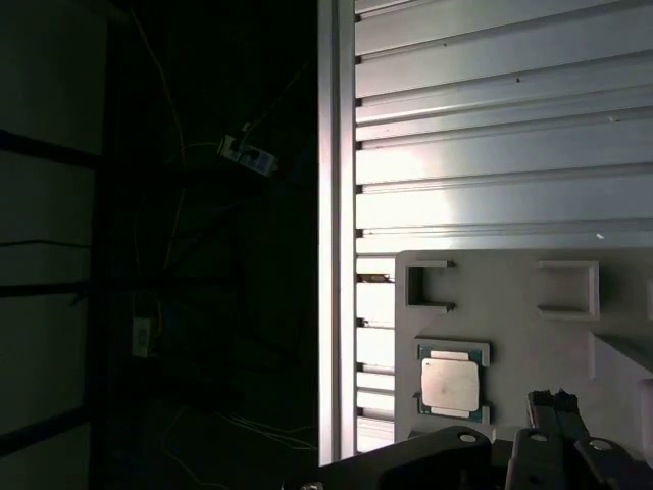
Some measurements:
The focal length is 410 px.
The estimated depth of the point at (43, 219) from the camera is 144 cm.
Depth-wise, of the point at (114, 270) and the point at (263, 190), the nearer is the point at (263, 190).
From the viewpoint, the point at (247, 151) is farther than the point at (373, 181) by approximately 108 cm.
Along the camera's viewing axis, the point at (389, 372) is 32 cm out.
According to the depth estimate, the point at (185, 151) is 152 cm from the camera.
